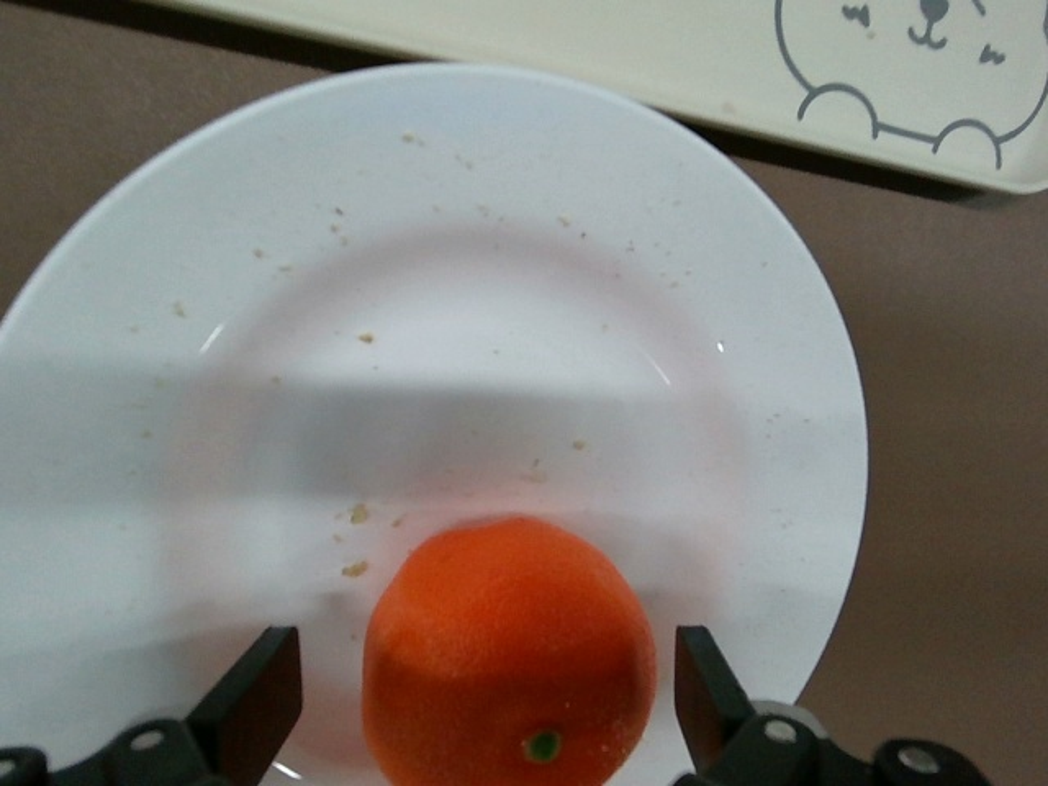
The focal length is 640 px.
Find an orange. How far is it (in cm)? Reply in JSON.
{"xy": [511, 647], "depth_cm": 13.8}
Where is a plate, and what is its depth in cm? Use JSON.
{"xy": [410, 302], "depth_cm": 16.6}
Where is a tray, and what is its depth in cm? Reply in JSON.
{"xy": [929, 89], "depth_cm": 20.5}
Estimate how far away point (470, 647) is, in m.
0.138
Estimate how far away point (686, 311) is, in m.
0.176
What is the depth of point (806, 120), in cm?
19.4
